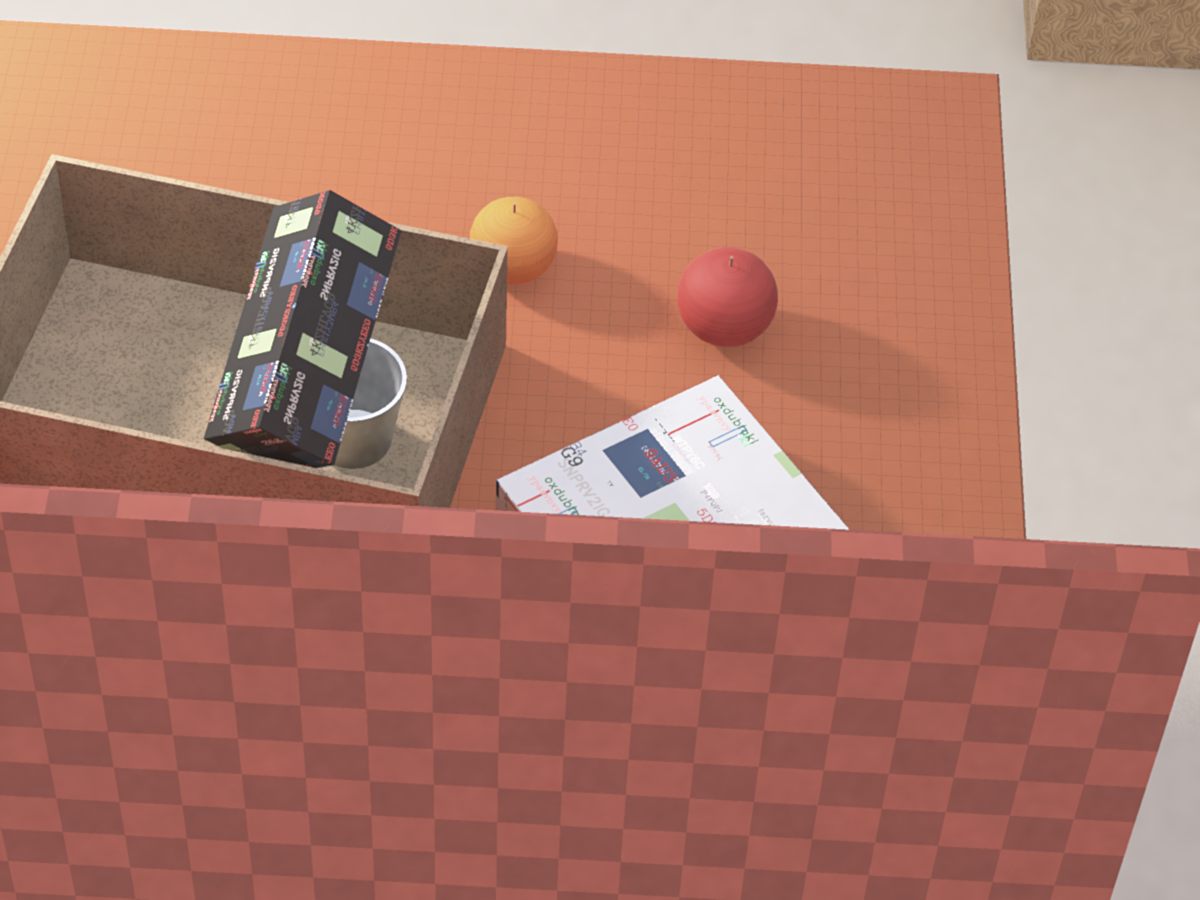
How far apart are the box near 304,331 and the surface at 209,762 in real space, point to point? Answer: 1.5ft
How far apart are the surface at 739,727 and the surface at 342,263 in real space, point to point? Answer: 2.0ft
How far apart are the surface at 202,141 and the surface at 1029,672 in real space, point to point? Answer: 3.6ft
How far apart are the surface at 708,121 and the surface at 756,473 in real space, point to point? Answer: 1.5ft
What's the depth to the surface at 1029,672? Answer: 5.9ft
